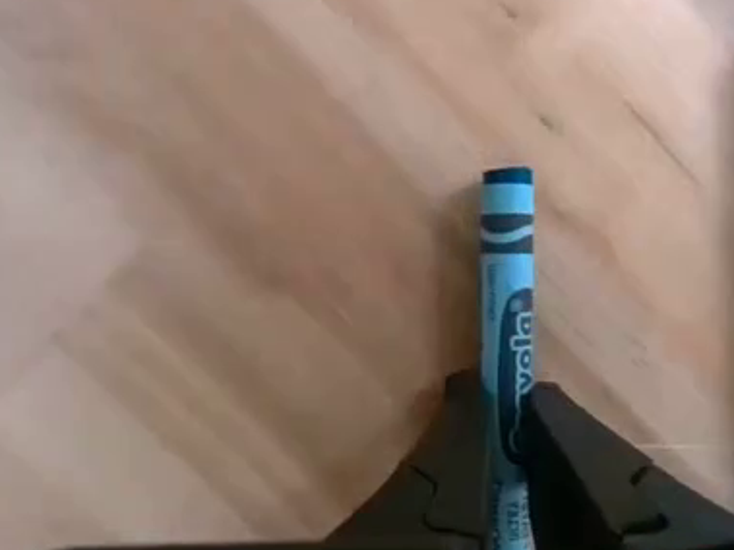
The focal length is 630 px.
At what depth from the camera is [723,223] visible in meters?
0.108

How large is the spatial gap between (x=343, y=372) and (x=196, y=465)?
0.030 m

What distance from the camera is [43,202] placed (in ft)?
0.361

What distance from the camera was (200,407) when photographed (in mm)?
111

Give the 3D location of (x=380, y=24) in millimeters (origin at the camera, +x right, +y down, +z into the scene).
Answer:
(3, -42, 108)

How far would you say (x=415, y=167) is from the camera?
0.356ft

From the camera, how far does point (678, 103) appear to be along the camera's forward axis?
0.107 metres

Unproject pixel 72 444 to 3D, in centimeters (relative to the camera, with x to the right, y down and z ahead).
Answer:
(-4.9, 2.9, 11.1)

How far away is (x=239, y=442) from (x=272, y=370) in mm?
14

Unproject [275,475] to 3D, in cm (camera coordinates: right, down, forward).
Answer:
(-1.5, 3.5, 11.1)

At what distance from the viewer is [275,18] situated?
10.8 centimetres

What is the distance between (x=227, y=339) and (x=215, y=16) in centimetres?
5.3

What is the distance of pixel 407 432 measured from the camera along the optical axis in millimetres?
109

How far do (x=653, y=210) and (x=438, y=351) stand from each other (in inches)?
1.83

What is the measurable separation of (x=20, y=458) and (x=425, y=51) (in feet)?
0.315

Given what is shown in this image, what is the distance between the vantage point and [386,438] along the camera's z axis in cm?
11.0

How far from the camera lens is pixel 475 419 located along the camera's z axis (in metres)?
0.086
